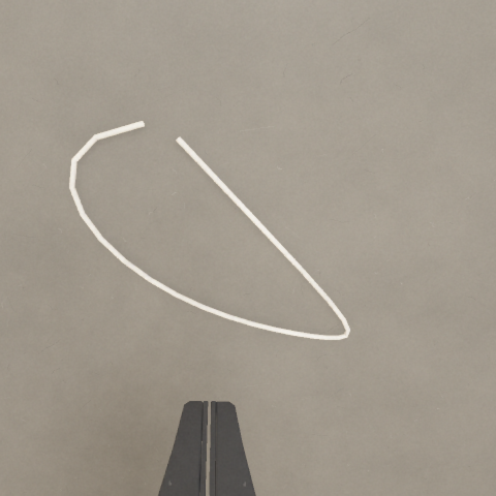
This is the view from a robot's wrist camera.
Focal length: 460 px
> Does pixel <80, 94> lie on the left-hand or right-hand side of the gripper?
Left.
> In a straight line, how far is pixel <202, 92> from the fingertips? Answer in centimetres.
~15.4 cm.
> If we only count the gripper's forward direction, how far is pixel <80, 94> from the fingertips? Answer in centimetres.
~13.5 cm.
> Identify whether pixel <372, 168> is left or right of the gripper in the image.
Right.
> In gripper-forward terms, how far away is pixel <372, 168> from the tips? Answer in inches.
~5.5 in.
